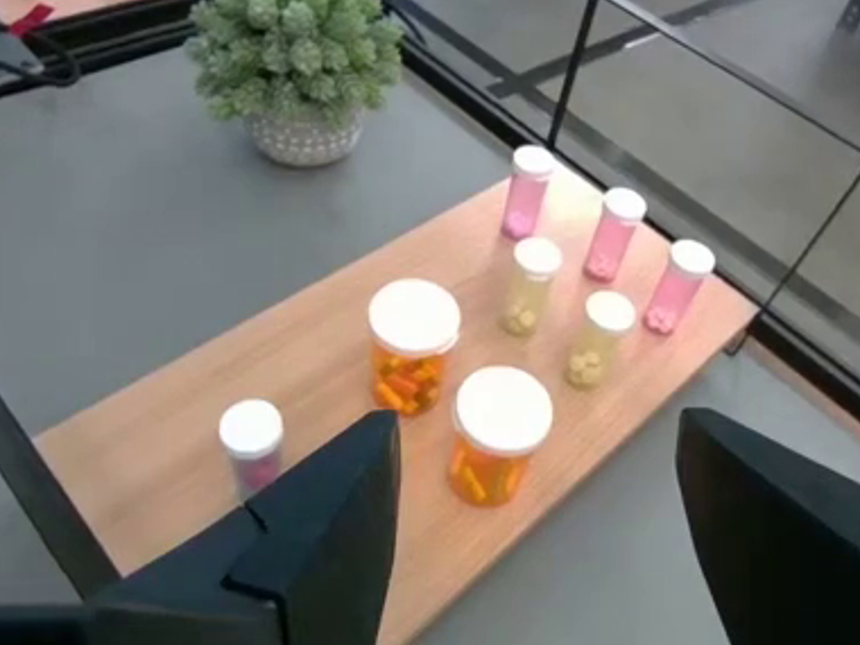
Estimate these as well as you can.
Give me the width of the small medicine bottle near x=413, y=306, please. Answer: 0.038 meters
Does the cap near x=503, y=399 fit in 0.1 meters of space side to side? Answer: Yes
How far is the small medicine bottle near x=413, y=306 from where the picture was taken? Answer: 0.361 meters
